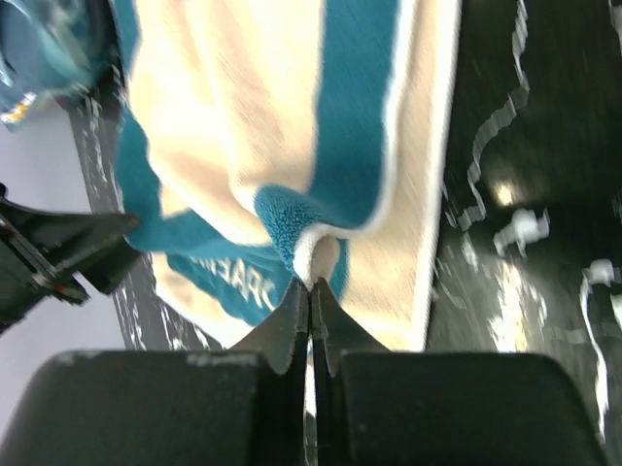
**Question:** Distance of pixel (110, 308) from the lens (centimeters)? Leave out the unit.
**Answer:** 66

